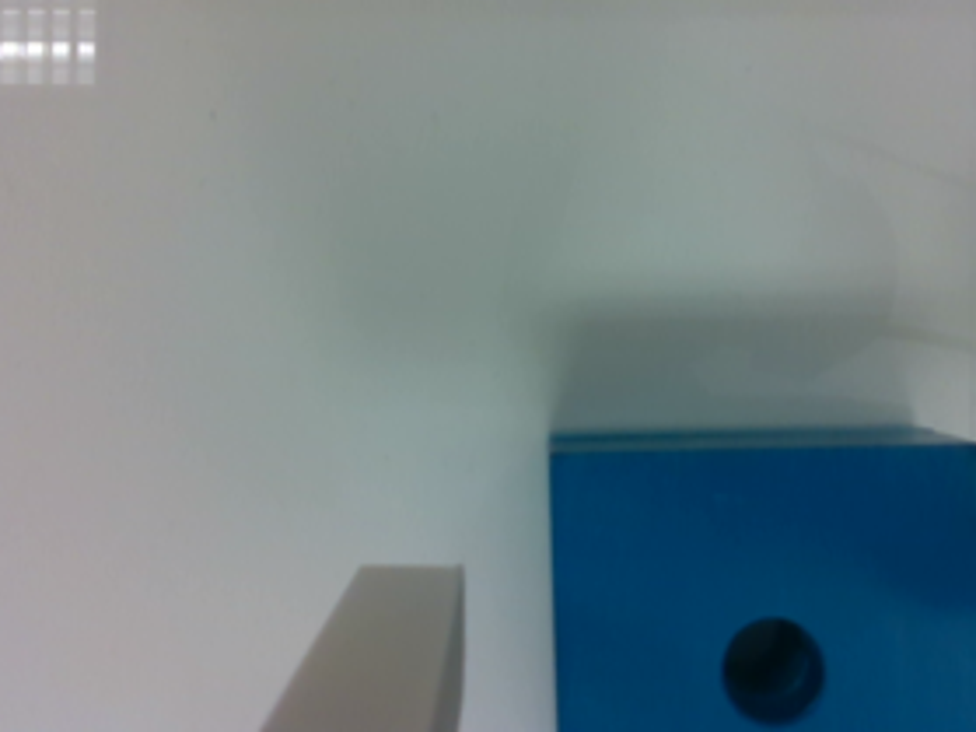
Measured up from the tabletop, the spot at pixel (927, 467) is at three centimetres.
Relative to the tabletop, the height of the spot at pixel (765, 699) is two centimetres.
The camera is twenty centimetres above the tabletop.
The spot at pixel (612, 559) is three centimetres above the tabletop.
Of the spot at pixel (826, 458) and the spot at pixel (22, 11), the spot at pixel (826, 458) is higher.
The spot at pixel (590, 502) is three centimetres above the tabletop.
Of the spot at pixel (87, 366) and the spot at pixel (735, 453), the spot at pixel (735, 453) is higher.
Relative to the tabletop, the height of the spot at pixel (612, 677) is three centimetres.
